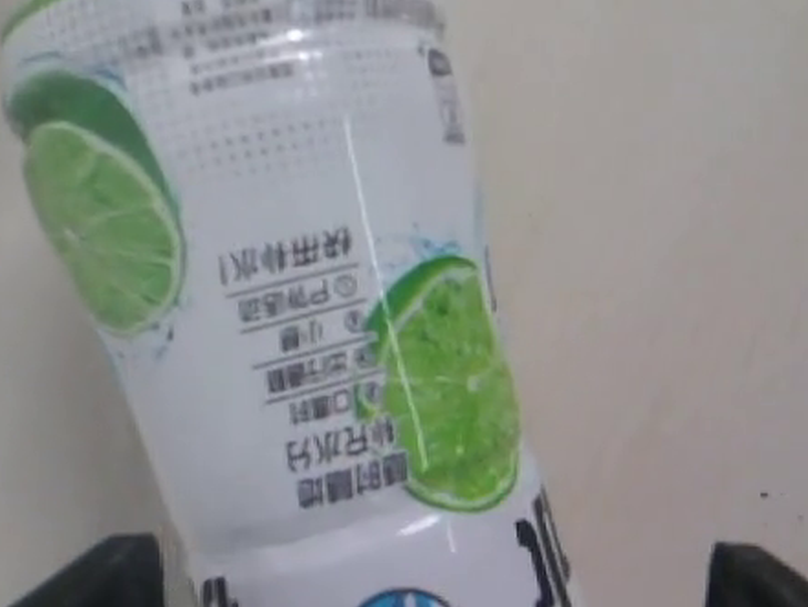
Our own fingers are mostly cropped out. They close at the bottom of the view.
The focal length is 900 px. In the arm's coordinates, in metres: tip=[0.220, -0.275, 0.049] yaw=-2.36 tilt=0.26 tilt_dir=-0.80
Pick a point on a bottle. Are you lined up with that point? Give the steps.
Bottle: pixel (248, 165)
Where the gripper would land: (446, 595)
Error right in the image ≈ -0.025 m
Error up in the image ≈ 0.057 m
Image right, in the arm's axes = (cos(yaw), sin(yaw)) = (cos(-2.36), sin(-2.36)) = (-0.710, -0.704)
Image up, in the arm's axes = (-sin(yaw), cos(yaw)) = (0.704, -0.710)
Move = error right × image right + error up × image up = -0.025 × (-0.710, -0.704) + 0.057 × (0.704, -0.710) = (0.058, -0.023) m
Target = tip + move = (0.220, -0.275) + (0.058, -0.023) = (0.278, -0.298) m
Distance to move = √(0.058² + (-0.023)²) = 0.062 m
Lined up (within 0.02 m)? 0.062 ≥ 0.02, so no
